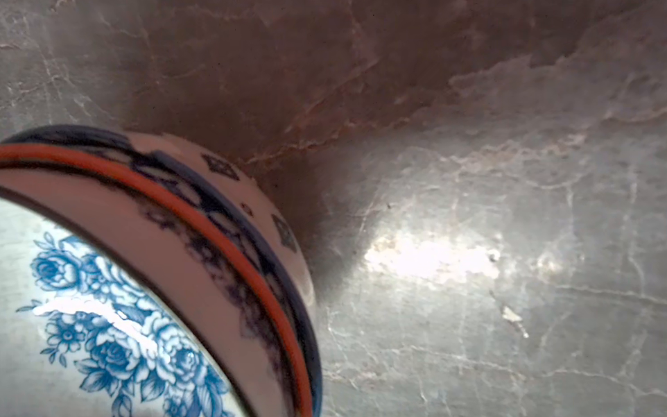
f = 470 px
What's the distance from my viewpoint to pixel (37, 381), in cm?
13.8
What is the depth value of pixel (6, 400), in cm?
13.1
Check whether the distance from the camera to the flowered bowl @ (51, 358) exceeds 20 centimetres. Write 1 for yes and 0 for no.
0
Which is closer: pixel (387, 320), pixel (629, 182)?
pixel (629, 182)
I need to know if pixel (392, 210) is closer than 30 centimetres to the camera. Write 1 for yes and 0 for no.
1
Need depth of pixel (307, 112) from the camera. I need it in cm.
14.8
